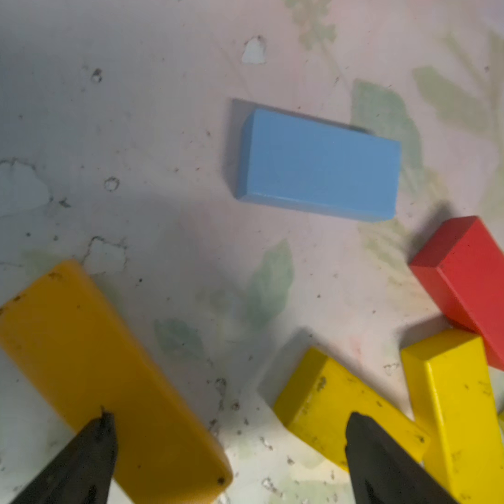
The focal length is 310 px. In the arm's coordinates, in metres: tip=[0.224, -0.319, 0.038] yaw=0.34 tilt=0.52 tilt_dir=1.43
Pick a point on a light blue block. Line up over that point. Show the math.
Light blue block: at (315, 167)
Spot straight below the gripper: (217, 381)
Error right in the image ~ 0.032 m
Error up in the image ~ 0.073 m
Image right, in the arm's axes = (cos(yaw), sin(yaw)) = (cos(0.34), sin(0.34)) = (0.943, 0.333)
Image up, in the arm's axes = (-sin(yaw), cos(yaw)) = (-0.333, 0.943)
Move = error right * image right + error up * image up = 0.032 * (0.943, 0.333) + 0.073 * (-0.333, 0.943) = (0.006, 0.079) m
New position = tip + move = (0.224, -0.319) + (0.006, 0.079) = (0.230, -0.240) m
Distance to move = sqrt(0.006**2 + 0.079**2) = 0.079 m
Lined up already (within 0.02 m)? 0.079 >= 0.02, so no
